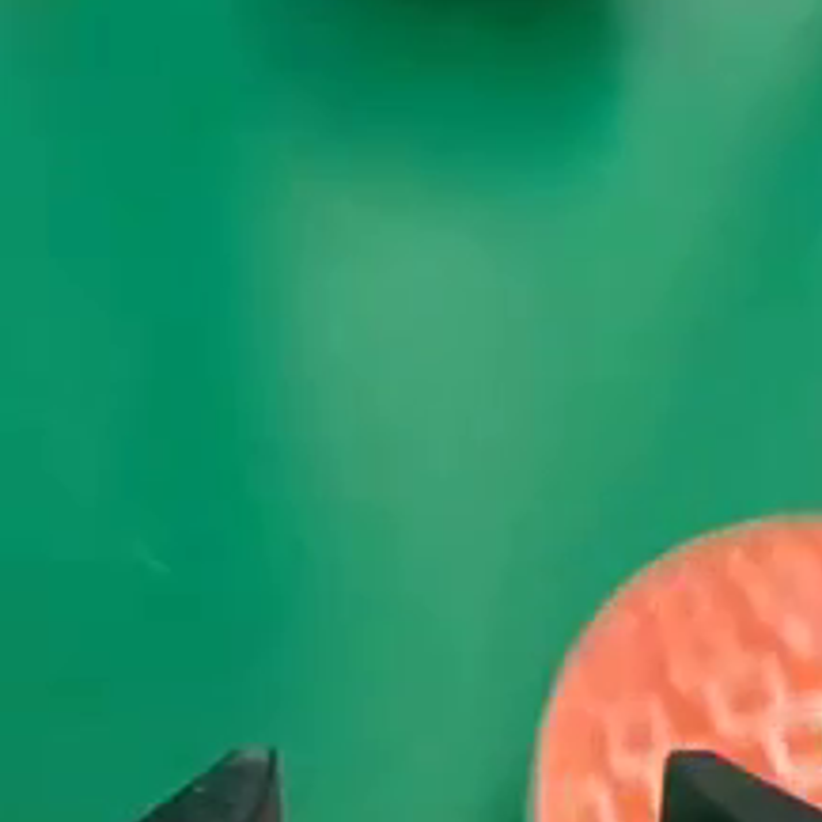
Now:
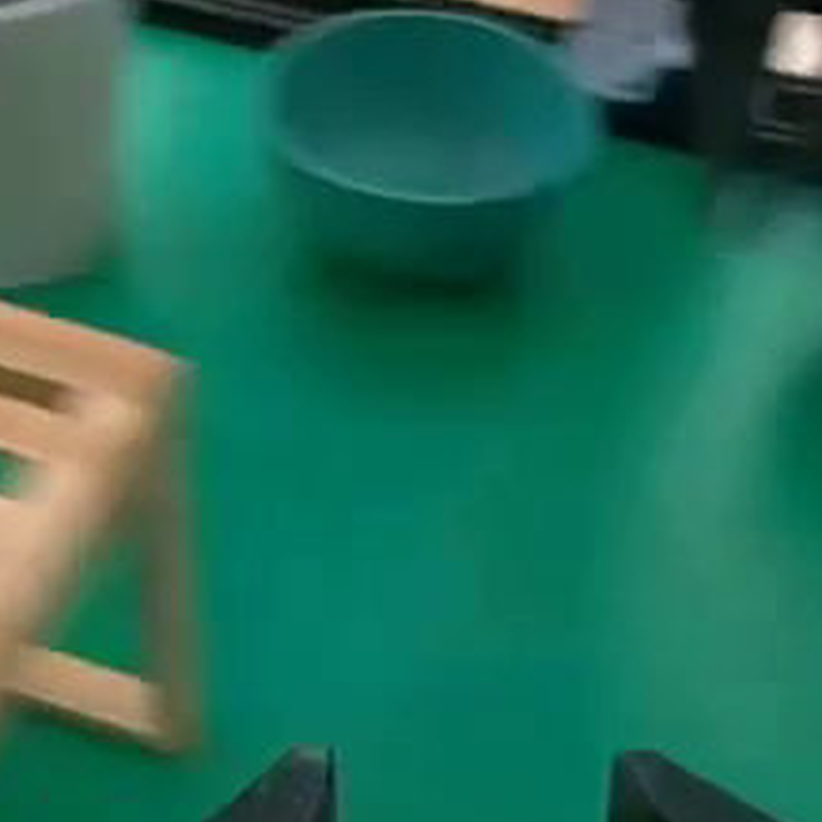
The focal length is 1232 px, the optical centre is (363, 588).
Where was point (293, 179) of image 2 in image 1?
out of view
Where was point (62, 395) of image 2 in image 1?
out of view
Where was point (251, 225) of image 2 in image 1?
out of view
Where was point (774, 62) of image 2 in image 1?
out of view
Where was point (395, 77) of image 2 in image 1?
out of view
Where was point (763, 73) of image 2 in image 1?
out of view
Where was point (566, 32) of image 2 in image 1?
out of view
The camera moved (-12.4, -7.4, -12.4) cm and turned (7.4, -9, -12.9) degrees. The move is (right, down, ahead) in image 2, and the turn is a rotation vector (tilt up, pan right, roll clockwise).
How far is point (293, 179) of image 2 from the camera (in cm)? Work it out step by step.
Same point in image 1: out of view, so can't triangulate
Depth ≈ 52.1 cm
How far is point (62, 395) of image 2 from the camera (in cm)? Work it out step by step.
Same point in image 1: out of view, so can't triangulate
Depth ≈ 29.0 cm
